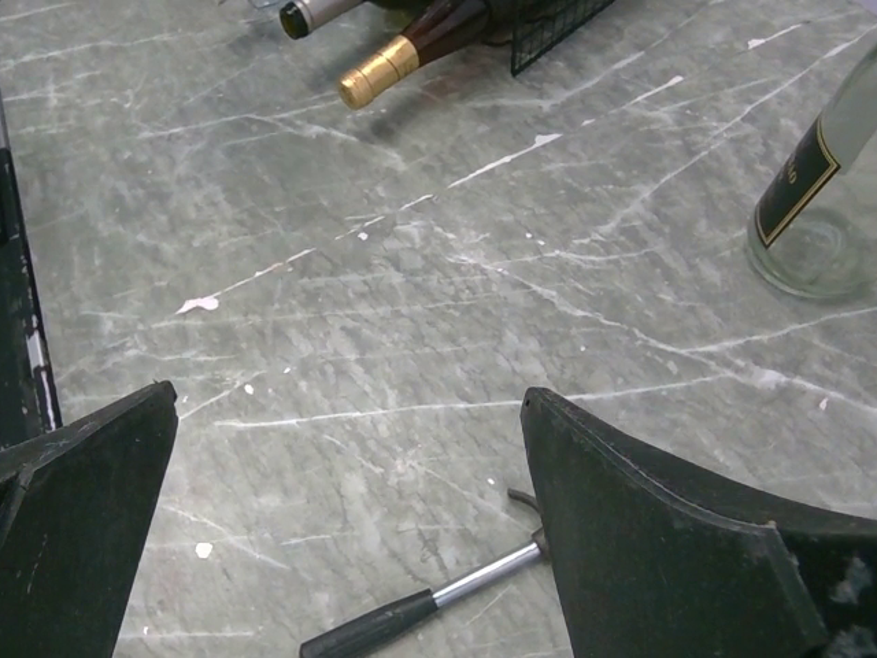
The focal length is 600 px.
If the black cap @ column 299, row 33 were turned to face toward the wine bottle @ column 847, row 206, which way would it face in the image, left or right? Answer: right
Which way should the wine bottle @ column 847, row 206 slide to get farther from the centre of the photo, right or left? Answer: right
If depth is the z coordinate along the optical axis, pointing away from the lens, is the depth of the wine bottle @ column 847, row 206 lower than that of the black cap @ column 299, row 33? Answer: yes
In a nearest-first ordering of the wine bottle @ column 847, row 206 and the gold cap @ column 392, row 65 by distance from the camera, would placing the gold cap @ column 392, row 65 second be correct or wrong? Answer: correct
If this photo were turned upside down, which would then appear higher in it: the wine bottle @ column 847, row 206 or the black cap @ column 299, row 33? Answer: the wine bottle
